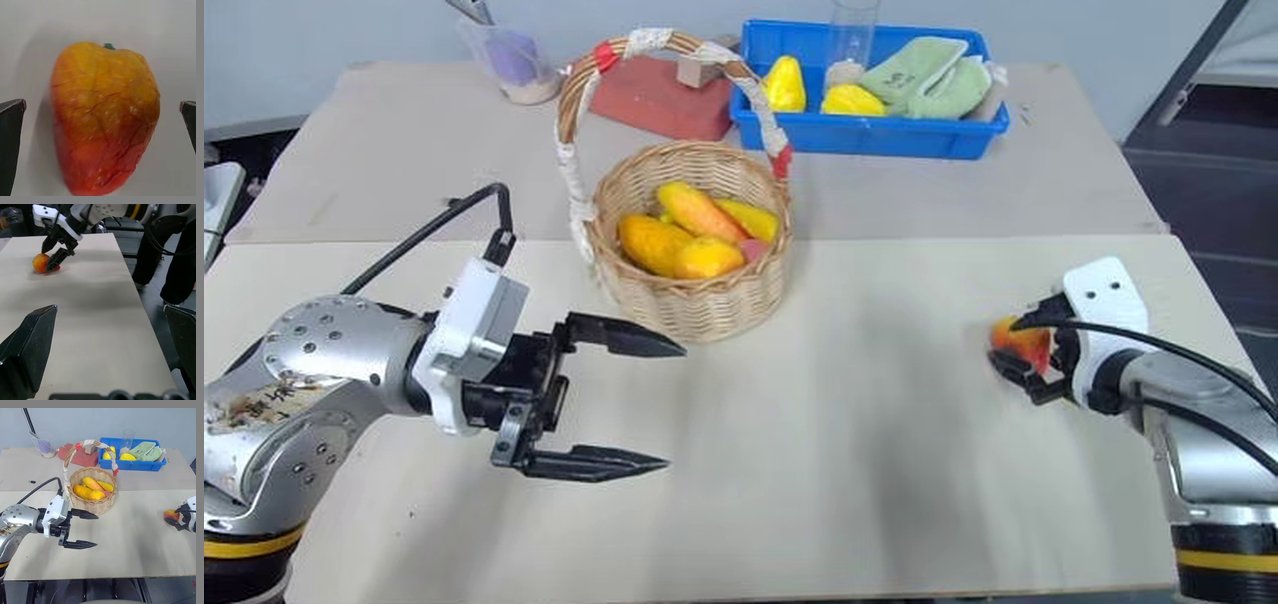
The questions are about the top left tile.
the fruit at pixel (104, 115) actual length - 0.063 metres
the fruit at pixel (104, 115) width (real) - 0.045 metres
camera range to the fruit at pixel (104, 115) - 0.095 metres
